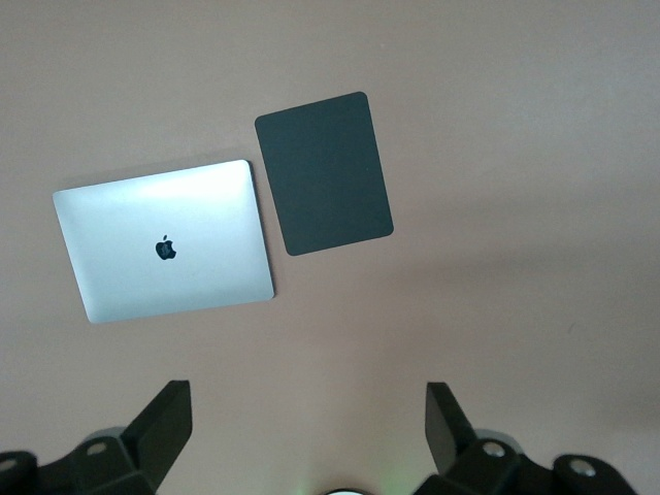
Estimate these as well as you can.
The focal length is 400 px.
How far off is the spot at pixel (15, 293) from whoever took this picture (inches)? 25.1 in
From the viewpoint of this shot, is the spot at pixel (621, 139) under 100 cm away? Yes
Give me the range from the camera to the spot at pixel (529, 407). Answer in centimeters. 64.9 cm
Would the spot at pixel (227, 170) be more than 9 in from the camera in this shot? Yes
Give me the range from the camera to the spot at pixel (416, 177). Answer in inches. 22.9 in
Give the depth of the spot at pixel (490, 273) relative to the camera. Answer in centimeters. 60.6 cm
